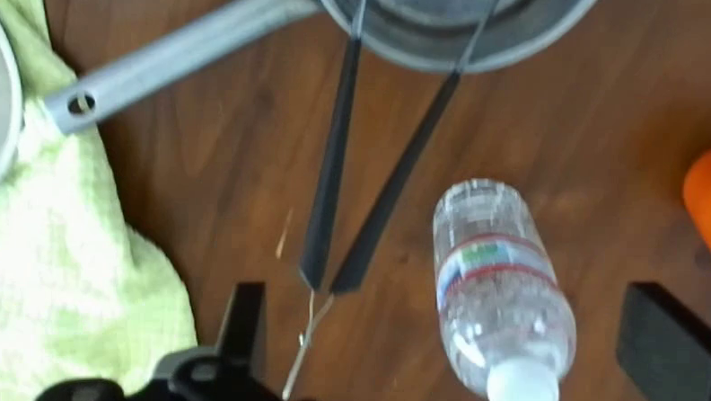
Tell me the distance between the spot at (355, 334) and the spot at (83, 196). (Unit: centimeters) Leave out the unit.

21.7

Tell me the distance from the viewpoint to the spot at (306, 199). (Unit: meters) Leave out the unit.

0.455

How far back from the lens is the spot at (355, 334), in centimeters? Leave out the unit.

49.3

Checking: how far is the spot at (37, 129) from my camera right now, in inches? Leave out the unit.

16.7

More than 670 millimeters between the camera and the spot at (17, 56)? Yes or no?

no

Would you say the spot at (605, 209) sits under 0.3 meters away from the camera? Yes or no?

no

